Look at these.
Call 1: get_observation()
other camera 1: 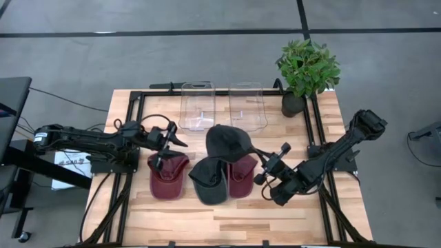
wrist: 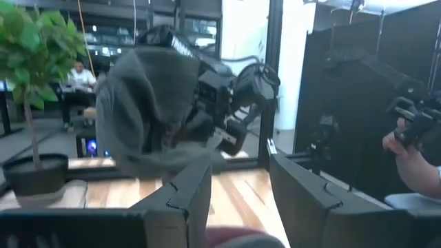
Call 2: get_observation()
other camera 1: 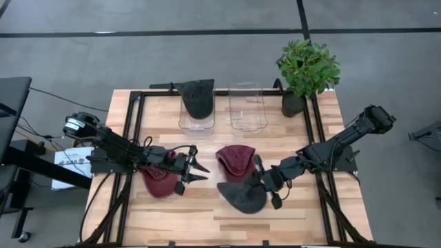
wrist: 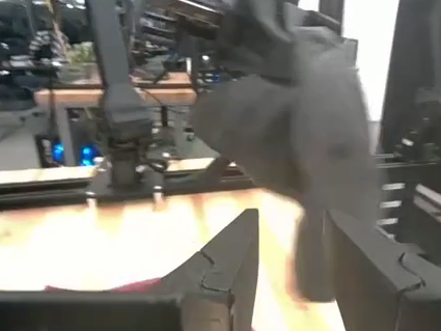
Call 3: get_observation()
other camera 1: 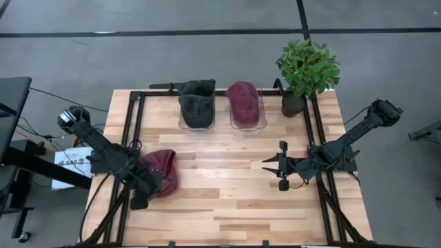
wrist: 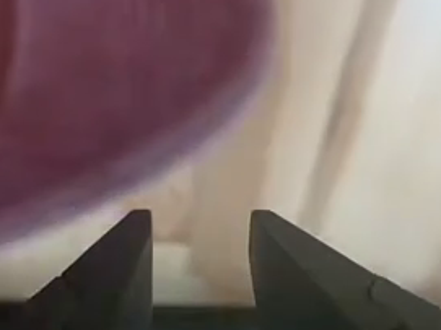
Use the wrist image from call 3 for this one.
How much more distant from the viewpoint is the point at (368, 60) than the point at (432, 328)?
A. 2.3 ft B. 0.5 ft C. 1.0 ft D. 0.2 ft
B
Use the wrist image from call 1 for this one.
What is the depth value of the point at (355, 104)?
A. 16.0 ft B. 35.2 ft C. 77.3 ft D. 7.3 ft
D
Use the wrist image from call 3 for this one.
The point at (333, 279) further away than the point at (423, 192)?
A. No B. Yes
A
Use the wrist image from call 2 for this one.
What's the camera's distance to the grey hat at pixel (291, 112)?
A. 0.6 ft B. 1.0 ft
A
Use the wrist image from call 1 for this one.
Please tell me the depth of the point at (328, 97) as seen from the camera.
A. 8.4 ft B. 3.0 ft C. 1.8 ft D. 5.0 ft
A
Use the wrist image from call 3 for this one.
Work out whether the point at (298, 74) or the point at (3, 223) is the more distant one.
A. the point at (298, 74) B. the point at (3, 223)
A
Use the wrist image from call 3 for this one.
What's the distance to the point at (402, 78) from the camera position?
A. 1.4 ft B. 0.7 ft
B
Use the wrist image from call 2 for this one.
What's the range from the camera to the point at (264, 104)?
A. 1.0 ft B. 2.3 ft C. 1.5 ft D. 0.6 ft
D
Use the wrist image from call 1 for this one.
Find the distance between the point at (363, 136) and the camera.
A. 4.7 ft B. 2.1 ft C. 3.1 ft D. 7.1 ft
D
